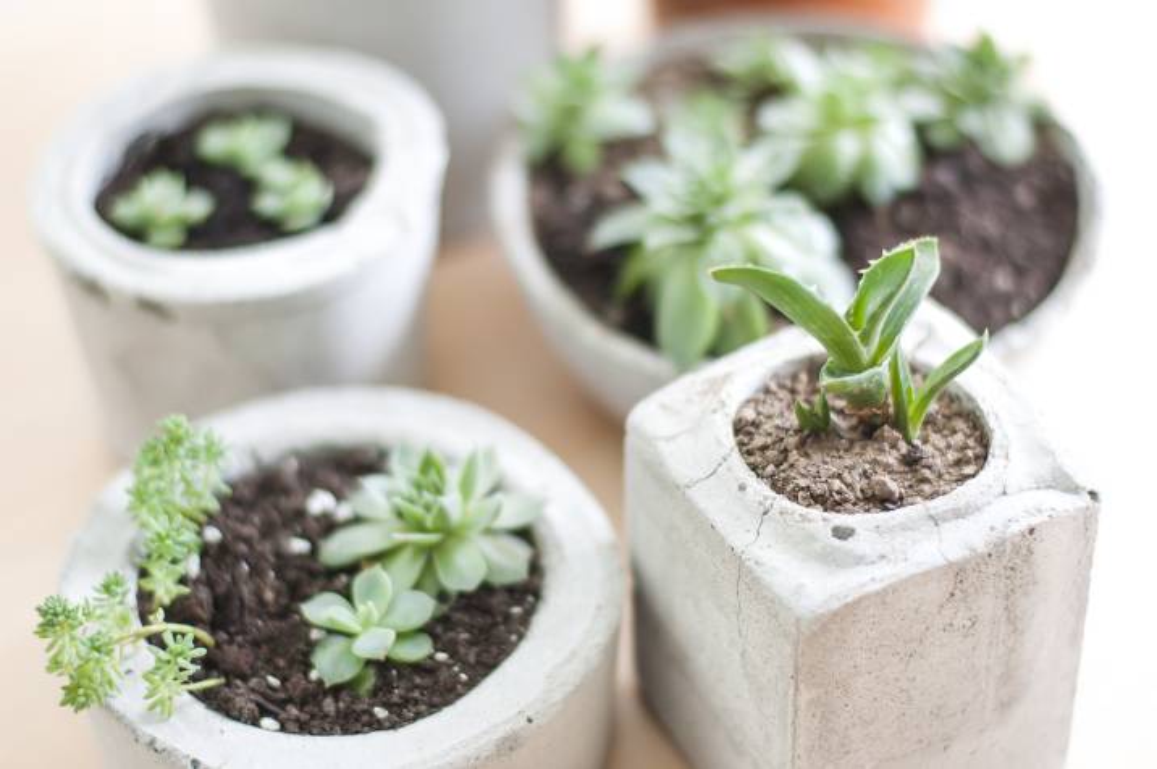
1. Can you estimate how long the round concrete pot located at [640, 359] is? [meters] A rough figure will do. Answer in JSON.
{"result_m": 0.17}
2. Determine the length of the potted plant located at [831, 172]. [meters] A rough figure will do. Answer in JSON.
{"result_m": 0.18}
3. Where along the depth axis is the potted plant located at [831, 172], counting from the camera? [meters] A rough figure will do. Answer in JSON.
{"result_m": 0.75}
